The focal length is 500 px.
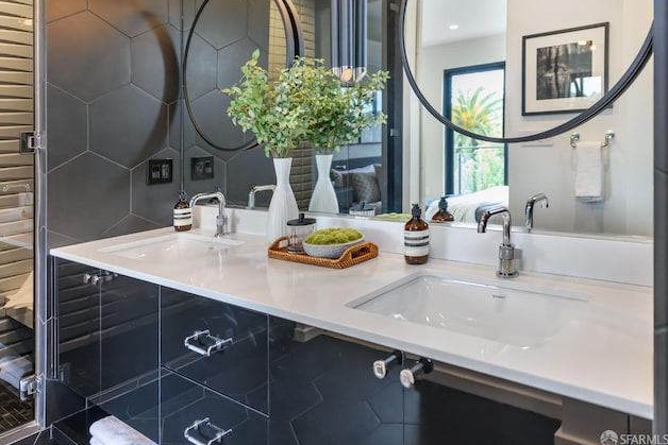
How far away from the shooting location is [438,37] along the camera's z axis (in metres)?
1.51

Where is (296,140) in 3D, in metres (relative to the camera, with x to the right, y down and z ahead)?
(-0.13, -0.28, 1.73)

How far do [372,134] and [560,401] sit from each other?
110cm

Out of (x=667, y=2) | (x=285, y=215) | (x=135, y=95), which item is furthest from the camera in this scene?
(x=135, y=95)

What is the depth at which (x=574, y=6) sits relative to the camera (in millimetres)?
1285

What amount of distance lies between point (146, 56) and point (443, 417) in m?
1.87

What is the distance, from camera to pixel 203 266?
1.51 meters

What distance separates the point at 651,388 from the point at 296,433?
0.68 m

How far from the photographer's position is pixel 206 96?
2175 millimetres

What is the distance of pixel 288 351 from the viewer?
1.10 meters

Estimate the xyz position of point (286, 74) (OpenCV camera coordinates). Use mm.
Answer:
(-154, -481, 1639)

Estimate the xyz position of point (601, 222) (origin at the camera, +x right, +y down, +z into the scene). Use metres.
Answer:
(0.67, 0.00, 1.27)

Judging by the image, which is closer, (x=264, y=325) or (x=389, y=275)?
(x=264, y=325)

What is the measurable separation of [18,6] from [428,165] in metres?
1.60

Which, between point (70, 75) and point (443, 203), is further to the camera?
point (70, 75)

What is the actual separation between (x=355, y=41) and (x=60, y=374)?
165 centimetres

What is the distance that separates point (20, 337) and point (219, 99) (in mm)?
1255

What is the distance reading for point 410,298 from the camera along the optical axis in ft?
4.29

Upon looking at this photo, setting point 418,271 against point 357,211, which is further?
point 357,211

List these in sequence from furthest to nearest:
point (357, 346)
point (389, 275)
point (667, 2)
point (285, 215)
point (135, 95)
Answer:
point (135, 95)
point (285, 215)
point (389, 275)
point (357, 346)
point (667, 2)

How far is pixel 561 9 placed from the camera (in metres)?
1.30

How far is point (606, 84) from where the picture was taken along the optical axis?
124 cm

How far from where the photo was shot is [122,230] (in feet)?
6.79
